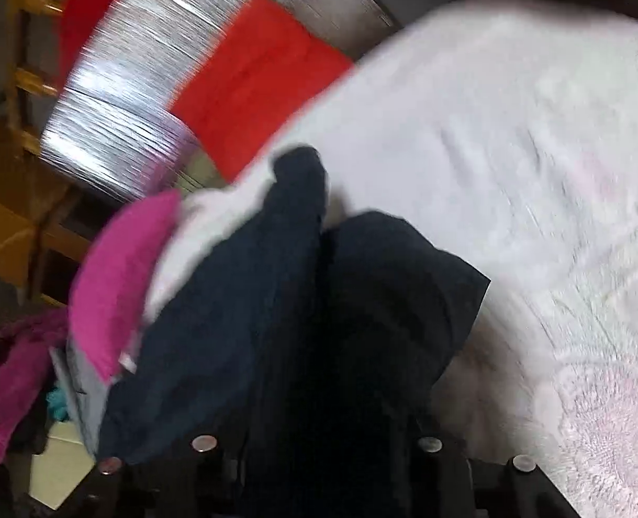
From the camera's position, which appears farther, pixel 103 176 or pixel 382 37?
pixel 103 176

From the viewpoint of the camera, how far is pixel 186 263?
0.57 metres

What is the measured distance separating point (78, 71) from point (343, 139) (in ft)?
2.89

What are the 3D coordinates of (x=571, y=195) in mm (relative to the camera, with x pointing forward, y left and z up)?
(140, -144, 41)

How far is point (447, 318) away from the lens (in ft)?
0.42

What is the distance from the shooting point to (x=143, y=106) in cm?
77.5

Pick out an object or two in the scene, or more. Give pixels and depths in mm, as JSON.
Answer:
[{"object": "pale embossed cover", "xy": [568, 191], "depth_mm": 143}]

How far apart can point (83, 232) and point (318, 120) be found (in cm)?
86.4

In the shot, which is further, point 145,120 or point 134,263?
point 145,120

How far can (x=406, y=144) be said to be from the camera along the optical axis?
10.82 inches

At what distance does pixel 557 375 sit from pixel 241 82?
778 millimetres

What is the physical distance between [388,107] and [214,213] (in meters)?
0.40

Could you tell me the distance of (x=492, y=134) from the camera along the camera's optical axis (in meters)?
0.20

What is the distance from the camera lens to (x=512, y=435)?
10.5 centimetres

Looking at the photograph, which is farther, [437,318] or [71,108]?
[71,108]

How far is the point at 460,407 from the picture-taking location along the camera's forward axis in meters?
0.13

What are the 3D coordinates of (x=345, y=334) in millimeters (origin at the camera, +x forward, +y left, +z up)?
(124, -11, -29)

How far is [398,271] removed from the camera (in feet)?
0.46
